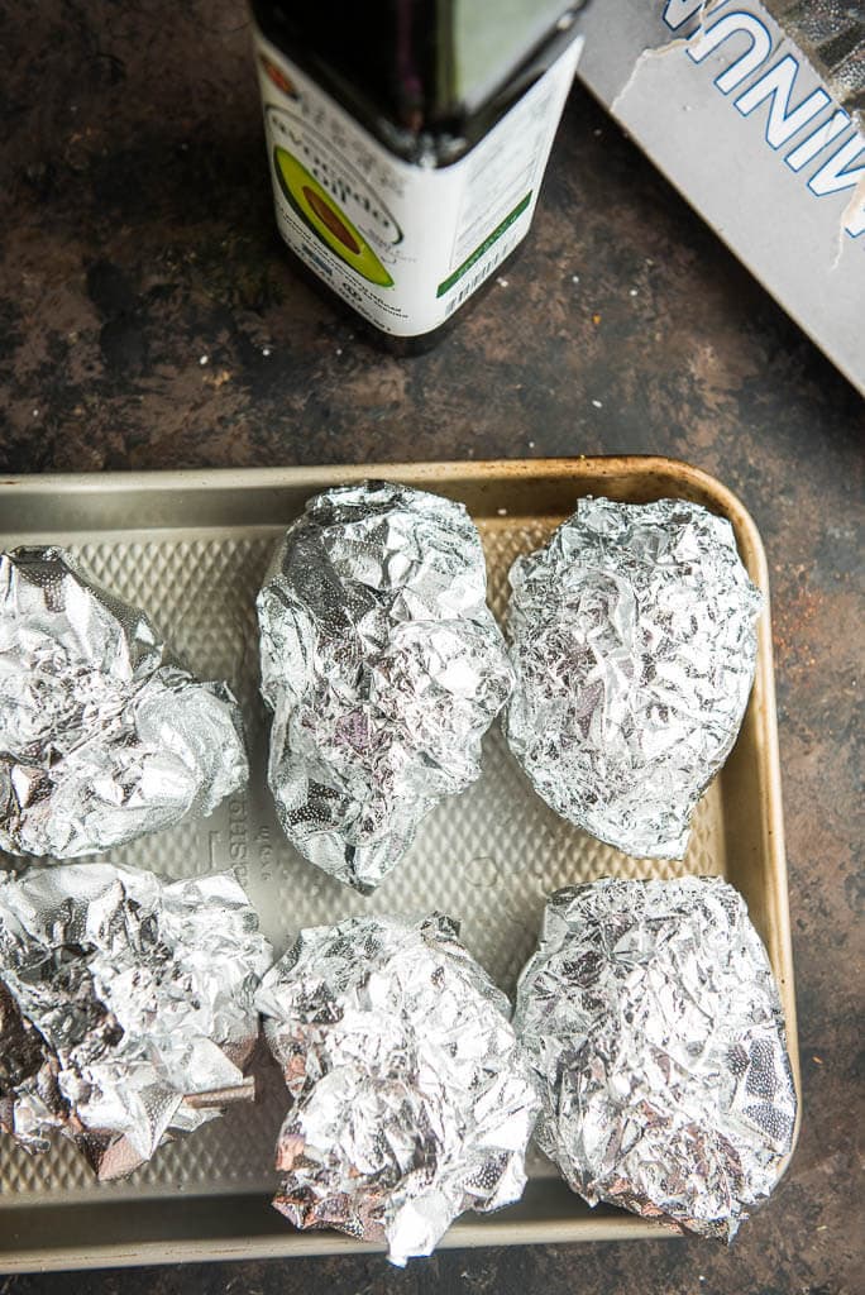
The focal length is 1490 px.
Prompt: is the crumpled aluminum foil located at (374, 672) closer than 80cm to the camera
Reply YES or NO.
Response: YES.

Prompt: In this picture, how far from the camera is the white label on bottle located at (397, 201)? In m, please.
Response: 0.42m.

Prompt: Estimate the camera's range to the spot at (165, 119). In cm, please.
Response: 56cm.

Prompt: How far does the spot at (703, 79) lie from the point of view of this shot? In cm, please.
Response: 53cm.

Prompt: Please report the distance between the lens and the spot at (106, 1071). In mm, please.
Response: 464mm.

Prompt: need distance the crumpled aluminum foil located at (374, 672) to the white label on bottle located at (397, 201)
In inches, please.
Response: 6in.

